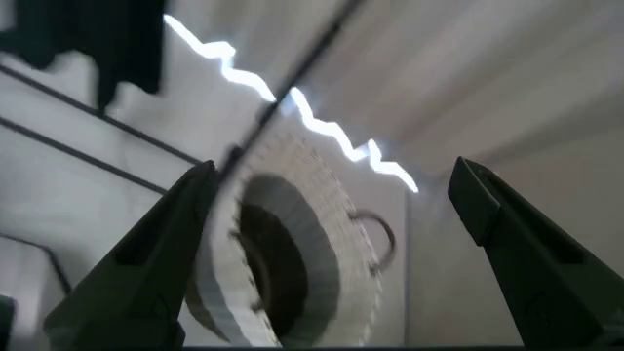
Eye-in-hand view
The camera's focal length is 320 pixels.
> Could you estimate how far point (247, 96) is from the camera?
Options: 126 centimetres | 63 centimetres
126 centimetres
> Checking: how far is point (611, 126) from my camera right now?
Options: 188 centimetres | 100 centimetres
100 centimetres
> Is point (46, 151) or point (541, 153) the nearer one?
Options: point (46, 151) | point (541, 153)
point (46, 151)
> Is point (589, 166) less than 200 centimetres out from the lens?
Options: No | Yes
Yes
> Give me the direct distance from point (589, 166) to point (541, 153).
Options: 16 centimetres | 33 centimetres | 142 centimetres | 68 centimetres
16 centimetres
> How far away does point (386, 144) sit from the point where this was shot?
Options: 68 centimetres | 137 centimetres
137 centimetres
> Need depth of point (333, 113) from the camera.
Options: 239 centimetres | 436 centimetres | 131 centimetres
131 centimetres
